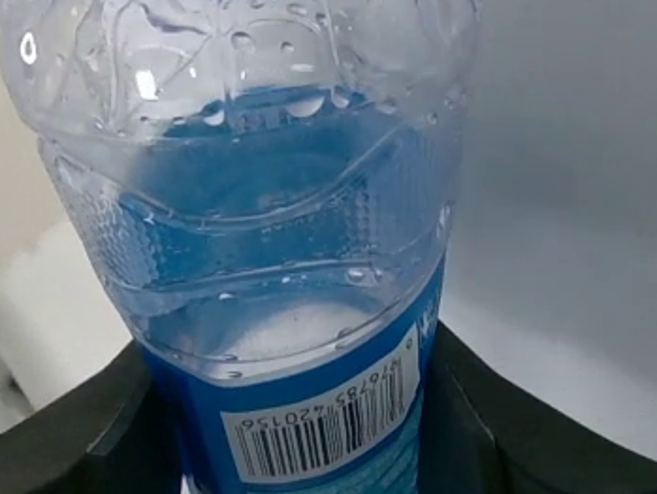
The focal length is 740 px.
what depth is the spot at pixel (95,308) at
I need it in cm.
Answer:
40.6
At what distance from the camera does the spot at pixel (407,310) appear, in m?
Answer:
0.100
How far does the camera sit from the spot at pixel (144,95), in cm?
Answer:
7.9
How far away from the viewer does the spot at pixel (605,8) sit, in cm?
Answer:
12.1
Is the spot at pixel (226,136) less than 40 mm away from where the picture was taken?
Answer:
No
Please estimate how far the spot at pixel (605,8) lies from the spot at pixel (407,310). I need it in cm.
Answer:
6.3
